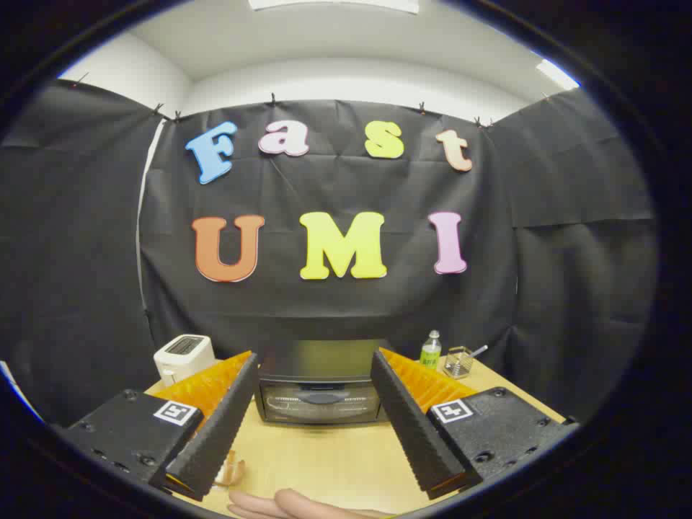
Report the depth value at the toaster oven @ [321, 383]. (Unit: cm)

38.5cm

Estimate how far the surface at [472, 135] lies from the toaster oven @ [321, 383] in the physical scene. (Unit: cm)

156.3cm

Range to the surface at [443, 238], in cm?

95.6cm

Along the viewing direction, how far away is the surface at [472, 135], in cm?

105.2cm

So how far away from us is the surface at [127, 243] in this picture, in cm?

63.1cm

